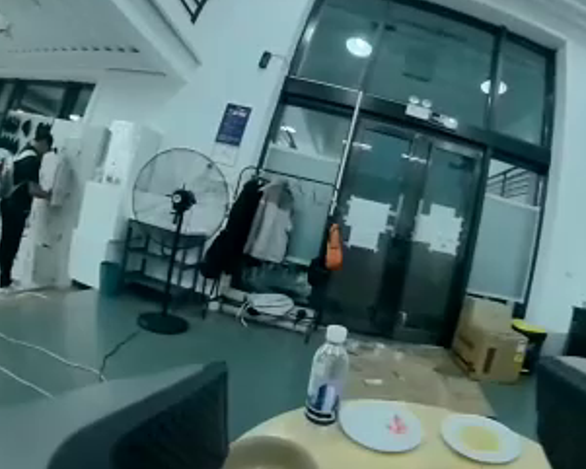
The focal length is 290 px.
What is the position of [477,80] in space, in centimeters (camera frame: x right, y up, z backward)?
(226.1, 202.5, -295.5)

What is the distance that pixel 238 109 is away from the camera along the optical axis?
3.179 metres

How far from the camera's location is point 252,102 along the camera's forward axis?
3155 millimetres

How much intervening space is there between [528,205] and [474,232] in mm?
920

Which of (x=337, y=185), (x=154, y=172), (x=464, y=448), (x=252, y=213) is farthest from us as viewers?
(x=337, y=185)

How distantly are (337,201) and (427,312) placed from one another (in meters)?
1.648

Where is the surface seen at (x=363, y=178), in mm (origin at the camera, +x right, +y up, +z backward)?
(767, 640, -3197)

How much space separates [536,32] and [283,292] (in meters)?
4.850

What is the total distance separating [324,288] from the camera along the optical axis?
3160mm

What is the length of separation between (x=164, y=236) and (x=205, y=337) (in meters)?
1.002

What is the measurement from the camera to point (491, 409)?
1655 mm

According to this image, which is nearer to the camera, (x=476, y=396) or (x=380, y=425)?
(x=380, y=425)

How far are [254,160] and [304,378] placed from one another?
7.237 feet

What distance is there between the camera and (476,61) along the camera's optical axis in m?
2.958

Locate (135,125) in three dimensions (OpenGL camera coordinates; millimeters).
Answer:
(-1704, 1101, -2999)

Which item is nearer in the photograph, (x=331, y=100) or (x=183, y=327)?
(x=183, y=327)

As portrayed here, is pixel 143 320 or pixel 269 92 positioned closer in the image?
pixel 143 320

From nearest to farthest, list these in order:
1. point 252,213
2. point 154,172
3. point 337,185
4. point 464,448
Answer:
point 464,448 < point 154,172 < point 252,213 < point 337,185

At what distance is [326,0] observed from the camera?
3.340 metres

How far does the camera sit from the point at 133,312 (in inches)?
101.90

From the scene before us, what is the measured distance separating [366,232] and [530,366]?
7.672 feet

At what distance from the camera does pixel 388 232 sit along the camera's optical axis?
10.338 feet

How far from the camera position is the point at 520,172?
114.71 inches
